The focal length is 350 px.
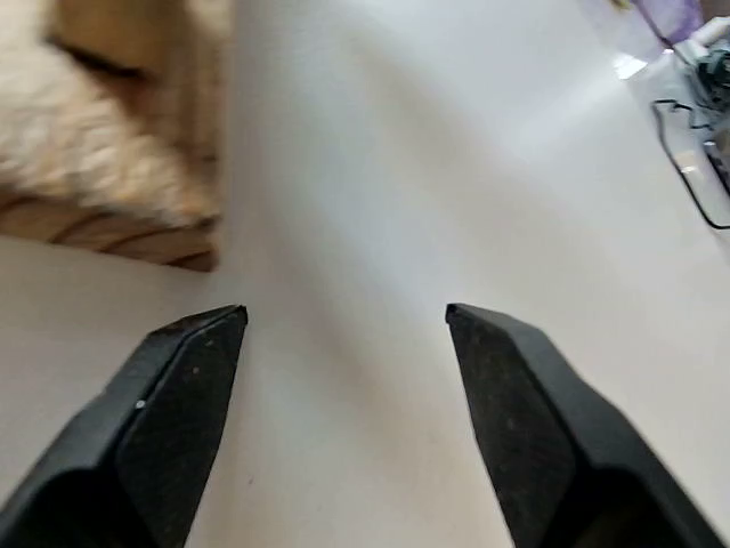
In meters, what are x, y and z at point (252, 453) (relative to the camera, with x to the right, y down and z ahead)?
(-0.028, 0.042, 0.090)

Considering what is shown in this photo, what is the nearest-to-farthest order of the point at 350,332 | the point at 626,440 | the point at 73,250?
the point at 626,440 < the point at 73,250 < the point at 350,332

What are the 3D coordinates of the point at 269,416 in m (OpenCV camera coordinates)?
(-0.024, 0.034, 0.095)

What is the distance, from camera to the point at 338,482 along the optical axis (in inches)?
3.84

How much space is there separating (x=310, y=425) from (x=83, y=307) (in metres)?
0.063

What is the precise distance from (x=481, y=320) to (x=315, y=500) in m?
0.065

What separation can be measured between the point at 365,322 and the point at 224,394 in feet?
0.162

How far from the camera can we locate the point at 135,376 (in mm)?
60

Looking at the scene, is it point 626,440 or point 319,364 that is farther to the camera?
point 319,364

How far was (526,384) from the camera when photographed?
0.205 feet

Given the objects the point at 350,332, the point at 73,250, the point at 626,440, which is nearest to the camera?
the point at 626,440

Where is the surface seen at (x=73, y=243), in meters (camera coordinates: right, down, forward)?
(-0.065, -0.011, 0.078)

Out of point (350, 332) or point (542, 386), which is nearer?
point (542, 386)

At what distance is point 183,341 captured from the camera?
0.066m

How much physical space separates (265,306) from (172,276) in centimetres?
2.5

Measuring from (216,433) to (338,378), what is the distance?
38mm

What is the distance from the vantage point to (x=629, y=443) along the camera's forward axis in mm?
53

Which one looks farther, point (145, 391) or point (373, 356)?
point (373, 356)

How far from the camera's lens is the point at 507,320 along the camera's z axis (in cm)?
7.7

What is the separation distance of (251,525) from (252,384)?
3.4cm

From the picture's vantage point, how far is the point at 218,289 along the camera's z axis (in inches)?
3.79

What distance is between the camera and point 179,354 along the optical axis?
6.4cm

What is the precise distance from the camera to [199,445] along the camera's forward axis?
74 mm
